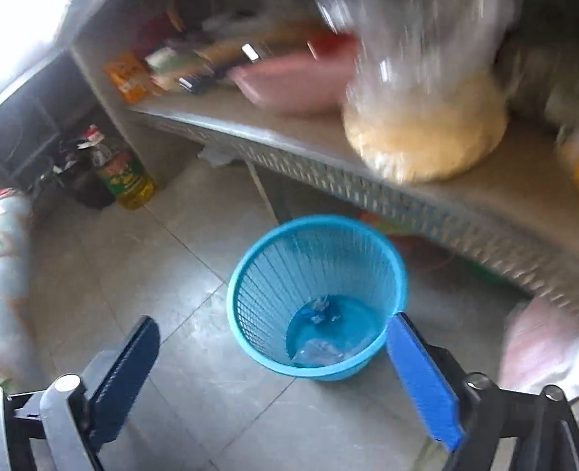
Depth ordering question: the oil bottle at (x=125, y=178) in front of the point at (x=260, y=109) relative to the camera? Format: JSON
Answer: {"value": false}
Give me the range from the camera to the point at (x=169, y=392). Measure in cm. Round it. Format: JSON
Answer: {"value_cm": 56}
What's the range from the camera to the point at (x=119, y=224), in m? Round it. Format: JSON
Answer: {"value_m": 1.01}
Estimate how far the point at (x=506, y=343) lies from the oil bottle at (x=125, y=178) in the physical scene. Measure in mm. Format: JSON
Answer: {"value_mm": 1179}
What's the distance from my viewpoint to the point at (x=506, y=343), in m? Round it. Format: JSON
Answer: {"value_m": 0.40}
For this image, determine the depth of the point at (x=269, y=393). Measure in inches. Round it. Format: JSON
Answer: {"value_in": 20}
